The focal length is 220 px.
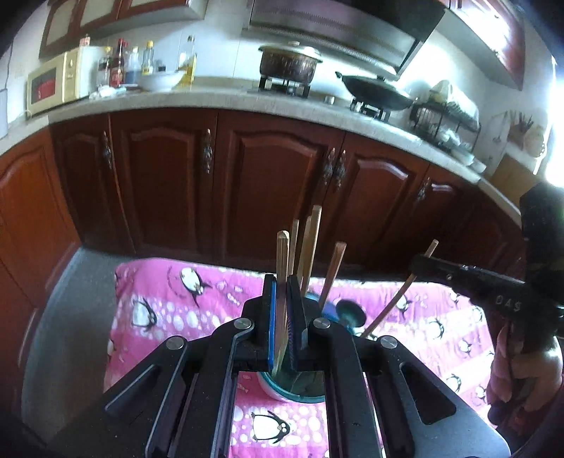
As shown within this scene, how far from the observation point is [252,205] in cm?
76.8

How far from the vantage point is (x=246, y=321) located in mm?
80

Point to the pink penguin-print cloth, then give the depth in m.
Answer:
(169, 299), 0.292 m

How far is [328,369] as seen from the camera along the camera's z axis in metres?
0.063

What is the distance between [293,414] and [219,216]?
690 mm

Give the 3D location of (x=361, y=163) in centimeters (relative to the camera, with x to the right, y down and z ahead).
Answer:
(28.2, -22.8, 68.2)

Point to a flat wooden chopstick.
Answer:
(282,267)

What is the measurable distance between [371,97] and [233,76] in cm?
68.2

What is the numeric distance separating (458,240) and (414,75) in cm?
97.6

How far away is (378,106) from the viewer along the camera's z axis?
0.745 m

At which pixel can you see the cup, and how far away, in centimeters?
(282, 394), 15.9 centimeters

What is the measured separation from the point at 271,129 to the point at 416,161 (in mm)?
548

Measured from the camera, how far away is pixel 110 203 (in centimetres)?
69.5

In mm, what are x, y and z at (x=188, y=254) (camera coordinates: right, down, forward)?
(-401, 107, 905)

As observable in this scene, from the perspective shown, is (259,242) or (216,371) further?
(259,242)

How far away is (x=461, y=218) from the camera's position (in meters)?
0.830

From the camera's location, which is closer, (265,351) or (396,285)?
(265,351)

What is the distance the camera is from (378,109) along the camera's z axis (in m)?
0.790

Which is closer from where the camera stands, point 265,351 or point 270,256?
point 265,351

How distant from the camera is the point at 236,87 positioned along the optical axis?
74.5 cm
